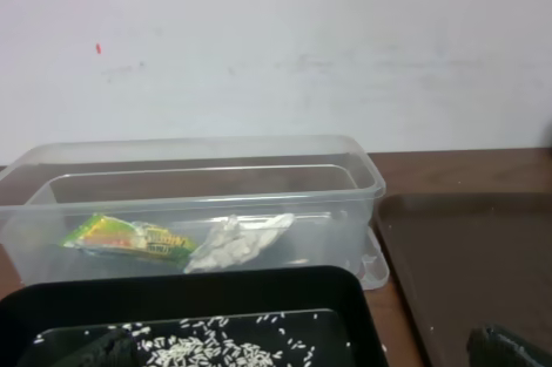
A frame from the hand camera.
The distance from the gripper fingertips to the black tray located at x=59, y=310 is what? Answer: About 279mm straight-line.
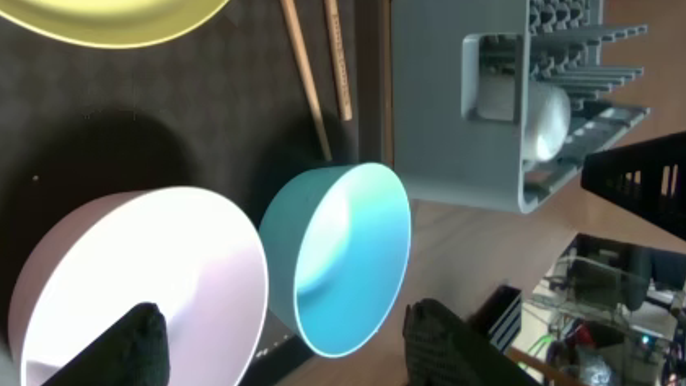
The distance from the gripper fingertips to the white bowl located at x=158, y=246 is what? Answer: About 176mm straight-line.
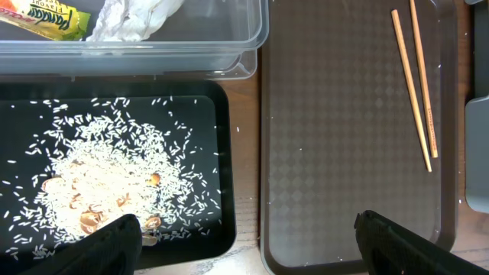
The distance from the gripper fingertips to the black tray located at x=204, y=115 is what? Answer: About 214mm straight-line.
